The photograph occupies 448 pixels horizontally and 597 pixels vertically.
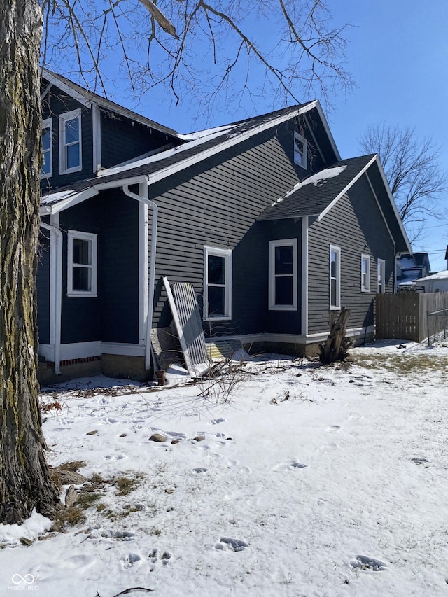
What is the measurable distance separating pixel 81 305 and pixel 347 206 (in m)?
9.21

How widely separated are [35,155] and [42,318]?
6169 mm

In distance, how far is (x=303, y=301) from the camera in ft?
38.5

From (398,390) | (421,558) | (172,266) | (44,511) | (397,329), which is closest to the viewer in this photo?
(421,558)

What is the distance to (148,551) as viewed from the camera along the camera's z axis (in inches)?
112

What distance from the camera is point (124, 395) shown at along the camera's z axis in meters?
7.40

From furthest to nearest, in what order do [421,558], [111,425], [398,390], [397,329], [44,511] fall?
[397,329] > [398,390] > [111,425] > [44,511] > [421,558]

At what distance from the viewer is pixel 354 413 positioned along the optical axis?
6.21 meters

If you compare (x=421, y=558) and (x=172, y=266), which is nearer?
(x=421, y=558)

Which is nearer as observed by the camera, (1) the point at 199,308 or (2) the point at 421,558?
(2) the point at 421,558

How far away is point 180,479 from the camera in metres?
3.95

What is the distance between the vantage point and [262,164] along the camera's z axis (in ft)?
41.8

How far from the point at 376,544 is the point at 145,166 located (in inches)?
328

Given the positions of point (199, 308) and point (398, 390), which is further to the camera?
point (199, 308)

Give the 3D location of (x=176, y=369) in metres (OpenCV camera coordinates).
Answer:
(-0.91, 1.38, 8.81)

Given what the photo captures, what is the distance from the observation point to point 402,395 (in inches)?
288

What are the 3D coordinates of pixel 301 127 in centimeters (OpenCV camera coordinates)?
(131, -290, 775)

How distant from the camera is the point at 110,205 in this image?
30.6 ft

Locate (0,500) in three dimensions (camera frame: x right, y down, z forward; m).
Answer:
(-1.50, 1.35, 3.05)

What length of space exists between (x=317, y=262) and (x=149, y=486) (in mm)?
9544

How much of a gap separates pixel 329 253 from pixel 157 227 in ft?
19.4

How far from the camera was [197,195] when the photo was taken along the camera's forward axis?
10.3 m

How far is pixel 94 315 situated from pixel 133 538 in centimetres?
677
